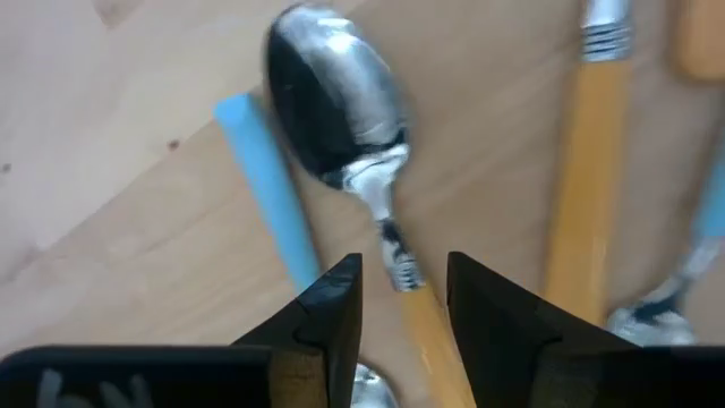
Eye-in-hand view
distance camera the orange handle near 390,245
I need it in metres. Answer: 0.13 metres
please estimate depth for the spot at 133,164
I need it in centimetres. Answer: 15 centimetres
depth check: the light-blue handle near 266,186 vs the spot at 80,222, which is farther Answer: The spot at 80,222
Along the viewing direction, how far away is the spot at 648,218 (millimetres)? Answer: 120 millimetres
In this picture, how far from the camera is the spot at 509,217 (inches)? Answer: 5 inches
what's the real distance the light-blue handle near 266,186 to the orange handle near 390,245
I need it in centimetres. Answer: 5 centimetres
